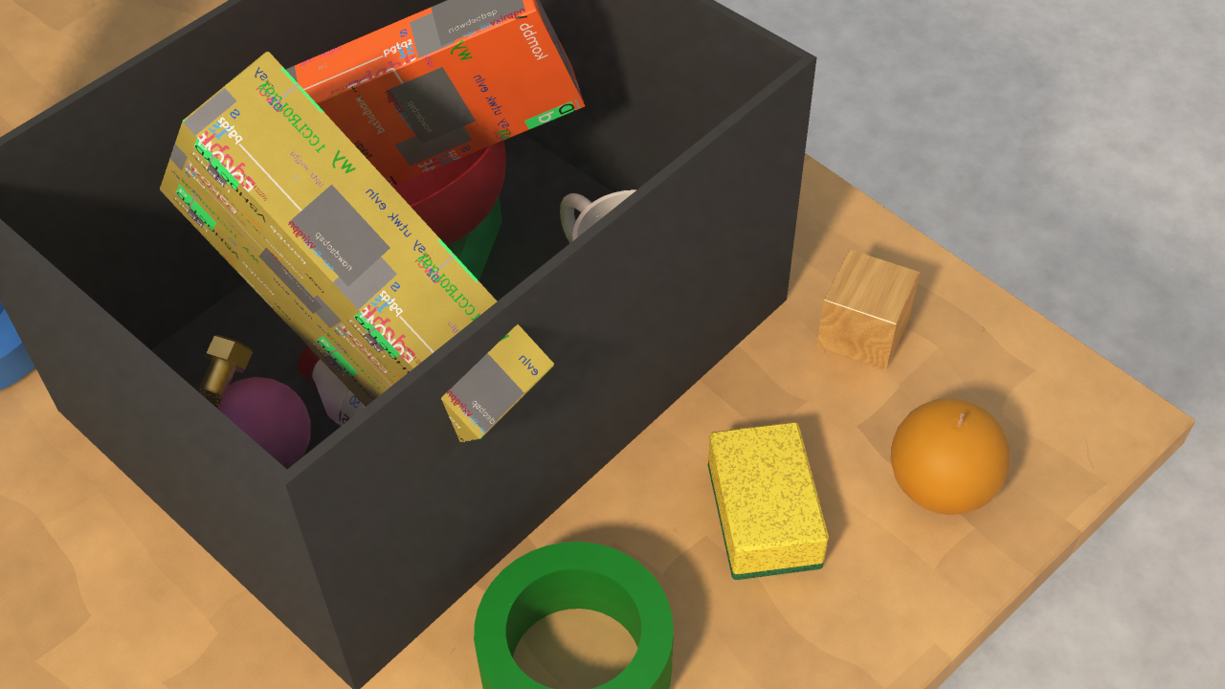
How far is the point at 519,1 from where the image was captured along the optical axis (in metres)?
0.856

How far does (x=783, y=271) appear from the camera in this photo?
100.0 cm

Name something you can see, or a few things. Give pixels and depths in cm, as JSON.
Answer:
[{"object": "sponge", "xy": [767, 500], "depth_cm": 88.8}, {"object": "box", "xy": [336, 246], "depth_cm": 73.4}]

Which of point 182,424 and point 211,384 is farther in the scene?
point 211,384

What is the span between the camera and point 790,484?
0.895 m

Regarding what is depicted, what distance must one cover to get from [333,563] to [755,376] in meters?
0.350

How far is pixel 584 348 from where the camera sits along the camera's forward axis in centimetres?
83.7

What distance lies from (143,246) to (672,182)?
36.5 centimetres

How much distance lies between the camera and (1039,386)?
984 mm

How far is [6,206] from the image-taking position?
33.43 inches

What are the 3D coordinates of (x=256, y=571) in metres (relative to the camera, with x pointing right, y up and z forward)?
(-0.204, -0.130, 0.844)

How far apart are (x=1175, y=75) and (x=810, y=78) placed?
176.5 cm

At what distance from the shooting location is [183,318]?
101.6 cm

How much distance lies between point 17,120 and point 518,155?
0.399 meters

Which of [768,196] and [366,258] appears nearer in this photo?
[366,258]

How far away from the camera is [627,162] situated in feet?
3.473

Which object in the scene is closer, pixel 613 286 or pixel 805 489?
pixel 613 286

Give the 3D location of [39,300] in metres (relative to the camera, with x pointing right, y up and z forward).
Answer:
(-0.316, 0.025, 0.812)
